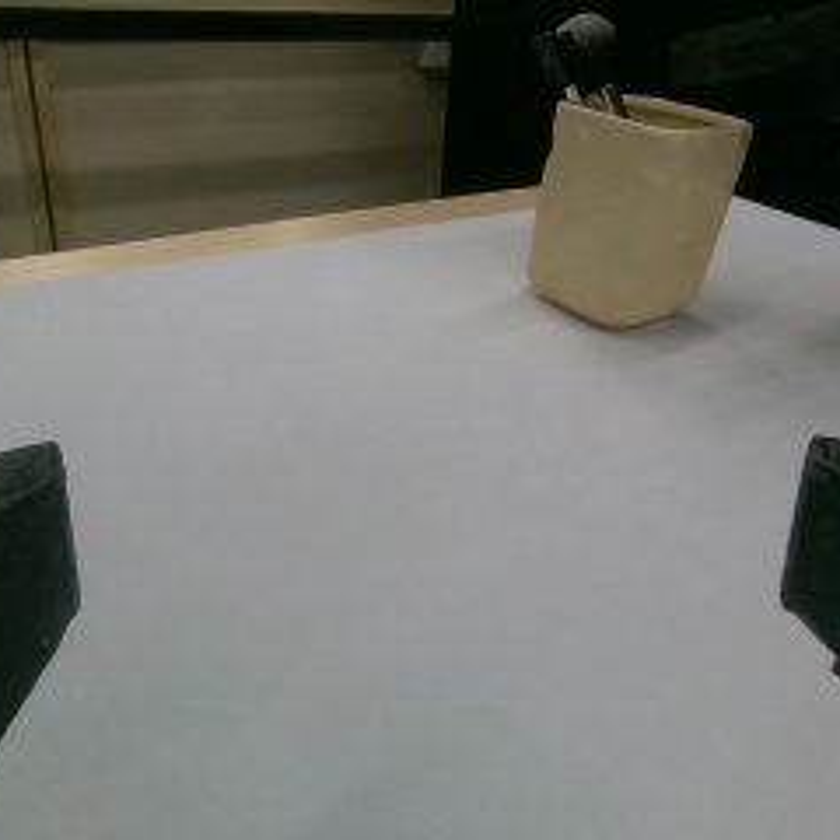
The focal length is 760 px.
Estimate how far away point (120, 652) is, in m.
0.214
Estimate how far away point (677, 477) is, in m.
0.307
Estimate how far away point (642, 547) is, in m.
0.270
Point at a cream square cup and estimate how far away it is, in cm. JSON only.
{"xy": [645, 169], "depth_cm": 36.8}
